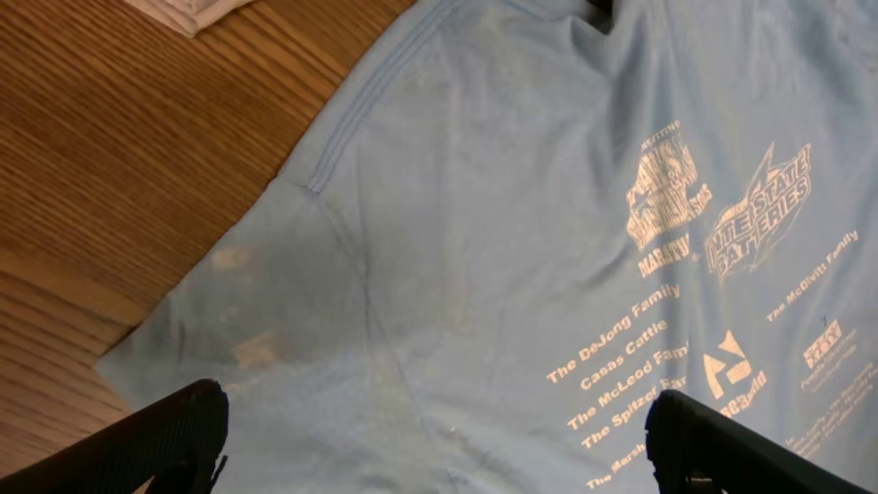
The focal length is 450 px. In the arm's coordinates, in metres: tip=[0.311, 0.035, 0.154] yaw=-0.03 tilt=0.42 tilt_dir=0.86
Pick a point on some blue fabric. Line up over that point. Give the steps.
Blue fabric: pixel (453, 235)
Spot straight below the gripper: (359, 269)
Gap right in the picture ~ 0.055 m
Gap up in the picture ~ 0.019 m
Picture right, in the arm's axes = (cos(yaw), sin(yaw)) = (cos(-0.03), sin(-0.03)) = (1.000, -0.030)
Picture up, in the arm's axes = (-sin(yaw), cos(yaw)) = (0.030, 1.000)
Move = gap right * picture right + gap up * picture up = 0.055 * (1.000, -0.030) + 0.019 * (0.030, 1.000) = (0.056, 0.017) m
Target = tip + move = (0.311, 0.035) + (0.056, 0.017) = (0.367, 0.052) m
Distance to move = sqrt(0.056**2 + 0.017**2) = 0.059 m
Lined up already (within 0.02 m)? 0.059 >= 0.02, so no
